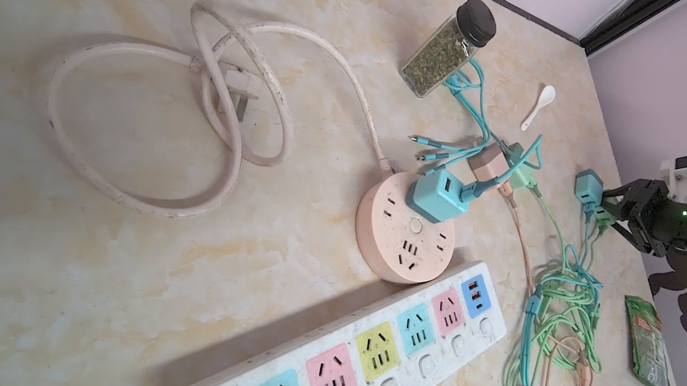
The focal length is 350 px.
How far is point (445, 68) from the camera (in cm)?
37.5
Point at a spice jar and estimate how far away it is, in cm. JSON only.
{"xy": [465, 32], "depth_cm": 34.0}
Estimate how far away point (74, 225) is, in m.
0.216
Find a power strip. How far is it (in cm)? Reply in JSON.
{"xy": [353, 371], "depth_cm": 26.4}
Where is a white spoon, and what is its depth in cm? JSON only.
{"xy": [548, 93], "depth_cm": 59.3}
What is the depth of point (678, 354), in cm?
69.3
